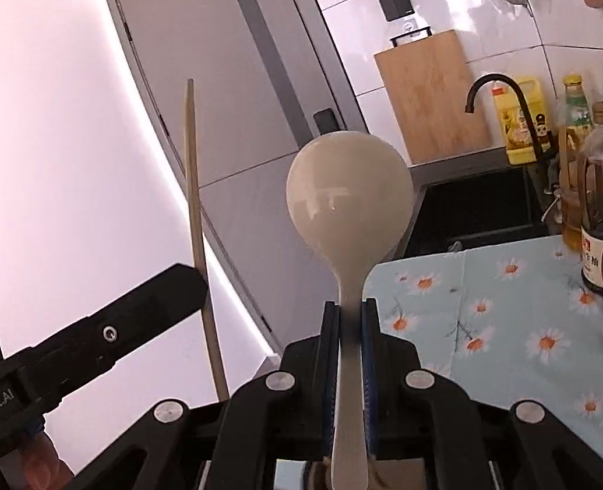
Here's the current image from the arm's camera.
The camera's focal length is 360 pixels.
Out of the cream rice spoon located at [348, 199] and point [266, 166], closest to the camera is the cream rice spoon located at [348, 199].
The camera depth at the chopstick located at [197, 211] is 13.4cm.
Measured from the camera, point [301, 420] is 7.2cm away.
Point [301, 420] and the chopstick located at [197, 211] are 9.0cm apart.
The camera is separated from point [503, 179] by 88.2cm.
The camera depth at point [498, 191] is 90.2cm.
